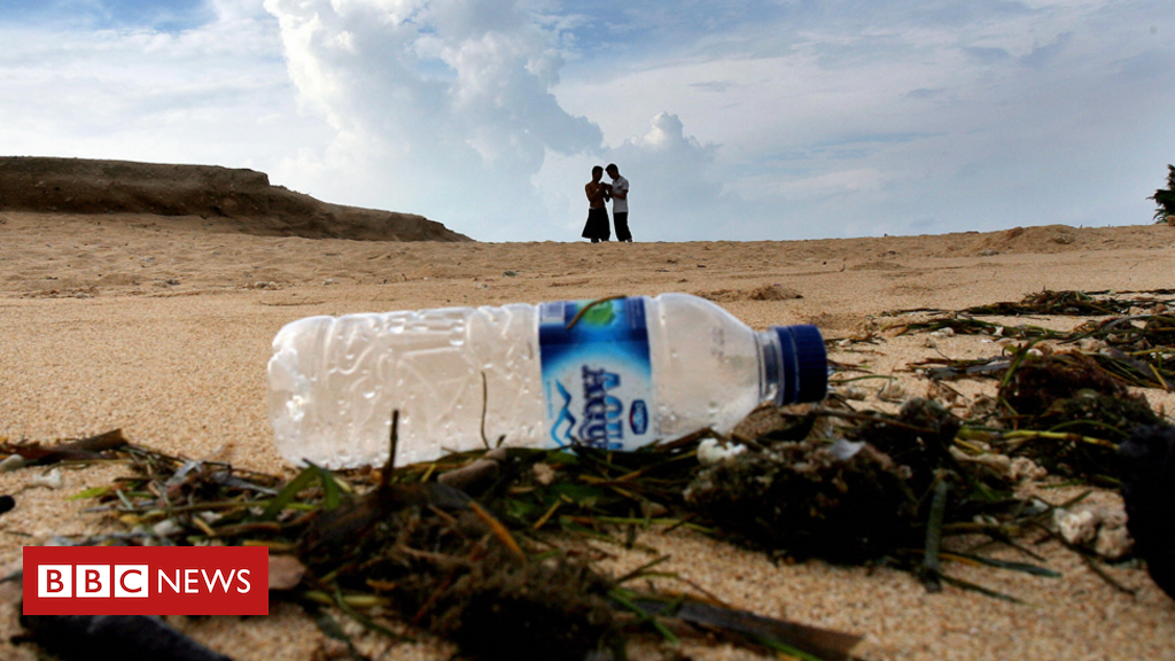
The estimated length of the plastic water bottle at [528, 379] is 24.3 cm.
The range from the camera to the plastic water bottle at [528, 379] is 38.8 cm.
Seen from the camera, the bottle label at [597, 373] lies at a depth of 34.7 cm.
The distance from the bottle label at [597, 373] to the plastic water bottle at [528, 379] is 5.2 cm.
The true length of the blue bottle cap at [801, 365], not its pixel size, is 2.9 cm.
The bottle label at [597, 373] is roughly 4.4 cm across.
The plastic water bottle at [528, 379] is approximately 6.2 cm in width.
